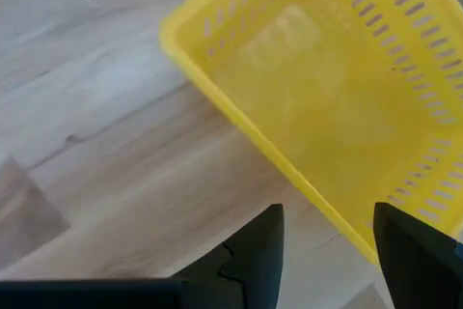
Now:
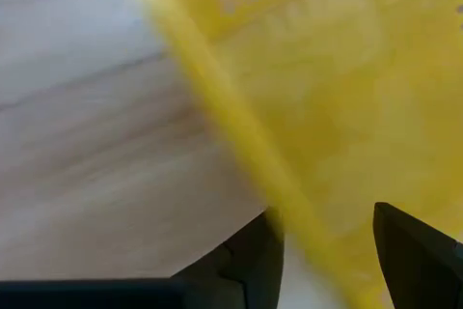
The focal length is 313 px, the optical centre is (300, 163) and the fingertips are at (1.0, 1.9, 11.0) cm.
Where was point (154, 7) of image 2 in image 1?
[172, 60]
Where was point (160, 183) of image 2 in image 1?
[198, 166]
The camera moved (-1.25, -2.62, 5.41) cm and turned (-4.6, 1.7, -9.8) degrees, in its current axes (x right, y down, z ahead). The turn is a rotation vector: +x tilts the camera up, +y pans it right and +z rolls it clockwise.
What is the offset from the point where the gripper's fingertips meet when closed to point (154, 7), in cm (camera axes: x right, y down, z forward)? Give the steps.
Same point in image 1: (172, 60)
Lens distortion: small
With the camera's turn undone = (172, 60) rotated by (4.6, -1.7, 9.8) degrees = (179, 8)
Disparity in x = 179 − 154 = 25 px
Pixels from centre = 179 − 300 = -121 px
Depth = (focal length × move right − pixels from centre × move ahead) / disparity = (313 × (-1.25) − (-121) × 5.41) / 25 = (-391.25 − (-654.61)) / 25 = 263.36 / 25 = 10.5 cm
Right of the camera = (x − centre x) × depth / focal length = (154 − 300) × 10.5 / 313 = -4.9 cm
Down from the camera = (y − centre y) × depth / focal length = (7 − 163) × 10.5 / 313 = -5.2 cm
From the fingertips = (right, down, depth) − fingertips = (-4.9, -5.2, 10.5) − (1.0, 1.9, 11.0) = (-5.9, -7.1, -0.5) cm
Between the fingers? no
